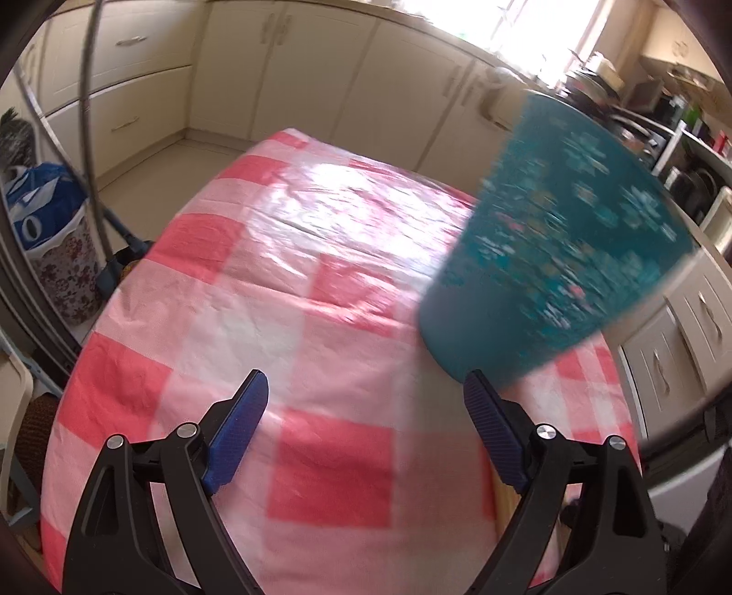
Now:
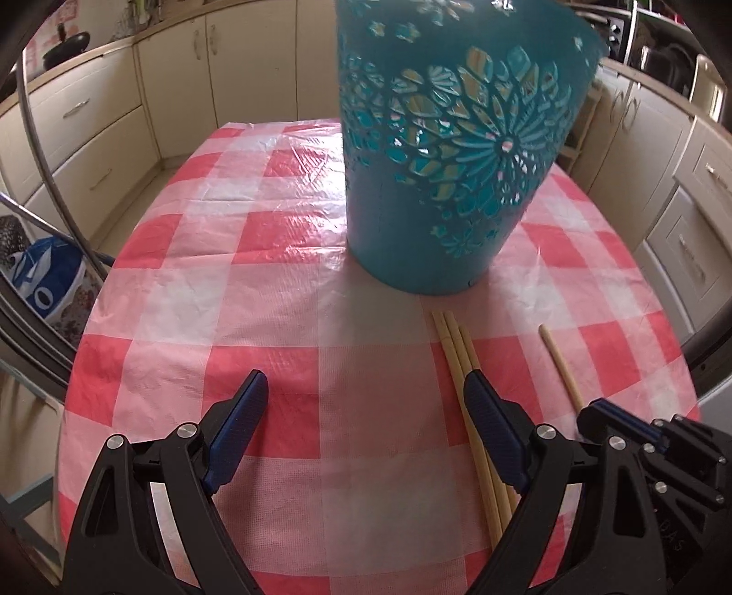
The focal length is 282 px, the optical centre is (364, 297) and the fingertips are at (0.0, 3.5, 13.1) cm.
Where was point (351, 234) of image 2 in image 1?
[427, 317]
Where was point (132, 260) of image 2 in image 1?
[176, 260]
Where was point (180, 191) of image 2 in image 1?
[241, 193]
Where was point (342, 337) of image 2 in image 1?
[414, 422]
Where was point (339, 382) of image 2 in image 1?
[409, 463]
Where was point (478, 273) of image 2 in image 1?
[519, 380]
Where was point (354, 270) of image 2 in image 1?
[424, 354]
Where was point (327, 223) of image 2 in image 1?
[398, 294]
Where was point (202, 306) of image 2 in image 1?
[270, 354]
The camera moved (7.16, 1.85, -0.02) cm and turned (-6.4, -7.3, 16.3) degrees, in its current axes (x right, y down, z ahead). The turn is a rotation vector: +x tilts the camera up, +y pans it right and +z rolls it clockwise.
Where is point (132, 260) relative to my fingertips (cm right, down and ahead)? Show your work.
In image 1: (176, 260)
Lens distortion: too large to triangulate
Depth by eye ≈ 15.8 cm
Right of the camera ≈ -17.5 cm
Down from the camera ≈ -2.8 cm
From the fingertips = (right, down, depth) - fingertips = (-17.5, -2.8, 15.8) - (0.0, 3.5, 13.1) = (-17.5, -6.3, 2.7) cm
Would closing now pinch that exact spot? no
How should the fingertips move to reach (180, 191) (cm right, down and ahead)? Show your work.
In image 1: (241, 193)
Lens distortion: too large to triangulate
Depth by eye ≈ 20.9 cm
Right of the camera ≈ -17.2 cm
Down from the camera ≈ -10.0 cm
From the fingertips = (right, down, depth) - fingertips = (-17.2, -10.0, 20.9) - (0.0, 3.5, 13.1) = (-17.2, -13.5, 7.8) cm
Would closing now pinch that exact spot? no
